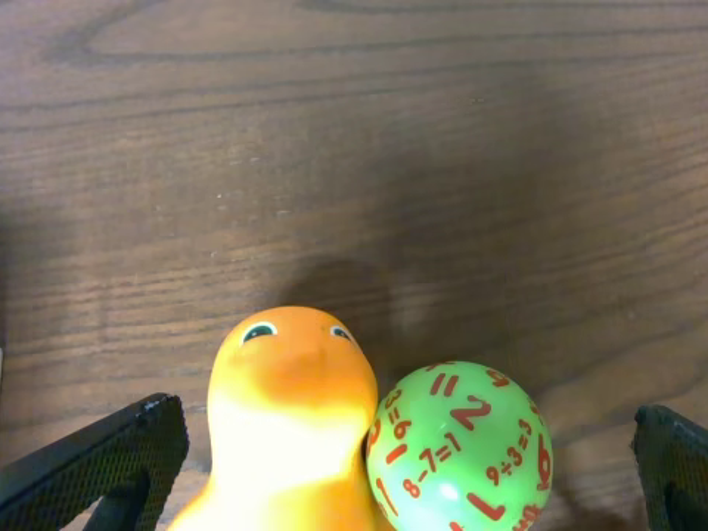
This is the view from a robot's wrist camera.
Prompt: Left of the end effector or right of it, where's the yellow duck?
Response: Left.

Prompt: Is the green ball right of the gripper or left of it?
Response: Right.

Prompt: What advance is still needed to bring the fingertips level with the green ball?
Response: Around 1.3 in.

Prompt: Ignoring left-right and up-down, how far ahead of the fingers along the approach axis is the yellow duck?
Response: Around 2.0 in.

